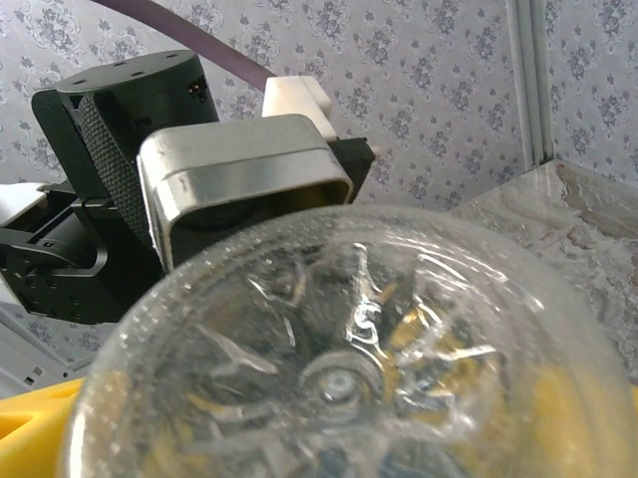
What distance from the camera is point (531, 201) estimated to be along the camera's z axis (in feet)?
2.039

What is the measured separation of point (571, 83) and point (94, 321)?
2.343 feet

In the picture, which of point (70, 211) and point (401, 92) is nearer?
point (70, 211)

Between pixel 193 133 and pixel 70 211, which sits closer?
pixel 193 133

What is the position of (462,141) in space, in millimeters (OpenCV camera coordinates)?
(259, -178, 708)

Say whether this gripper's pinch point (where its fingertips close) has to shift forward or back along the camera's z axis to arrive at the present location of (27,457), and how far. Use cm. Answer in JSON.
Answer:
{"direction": "back", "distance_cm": 3.1}

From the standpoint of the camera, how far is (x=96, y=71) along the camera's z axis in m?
0.162

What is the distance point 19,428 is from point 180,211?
4.6 centimetres

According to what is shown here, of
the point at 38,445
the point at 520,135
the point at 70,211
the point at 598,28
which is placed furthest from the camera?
the point at 520,135

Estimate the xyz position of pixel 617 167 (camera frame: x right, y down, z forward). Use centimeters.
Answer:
(46.0, -11.1, 59.6)

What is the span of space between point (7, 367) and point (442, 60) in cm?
77.0

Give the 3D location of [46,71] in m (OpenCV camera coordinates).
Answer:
(-0.365, -0.225, 0.513)

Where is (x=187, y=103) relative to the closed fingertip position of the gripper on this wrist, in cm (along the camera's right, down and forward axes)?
(-5.3, -8.9, 6.0)

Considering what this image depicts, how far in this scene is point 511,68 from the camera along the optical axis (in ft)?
2.170

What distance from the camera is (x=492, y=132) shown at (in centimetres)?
71.3

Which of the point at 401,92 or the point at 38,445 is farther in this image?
the point at 401,92

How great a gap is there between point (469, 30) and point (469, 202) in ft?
0.915

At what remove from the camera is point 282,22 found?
0.557 meters

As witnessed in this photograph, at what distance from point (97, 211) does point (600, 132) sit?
69.8 centimetres

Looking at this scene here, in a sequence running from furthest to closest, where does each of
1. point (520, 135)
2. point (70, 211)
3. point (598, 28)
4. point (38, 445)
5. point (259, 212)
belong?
point (520, 135), point (598, 28), point (70, 211), point (259, 212), point (38, 445)

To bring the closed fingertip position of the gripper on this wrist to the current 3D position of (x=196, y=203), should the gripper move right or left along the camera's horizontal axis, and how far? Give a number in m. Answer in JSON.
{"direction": "left", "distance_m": 0.024}

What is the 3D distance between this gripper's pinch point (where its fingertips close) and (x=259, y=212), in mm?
44

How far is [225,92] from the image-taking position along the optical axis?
58.3 cm

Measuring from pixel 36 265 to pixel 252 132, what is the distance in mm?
176

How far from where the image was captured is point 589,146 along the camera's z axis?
2.072 ft

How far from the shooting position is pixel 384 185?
28.15 inches

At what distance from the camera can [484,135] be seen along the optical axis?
0.711 metres
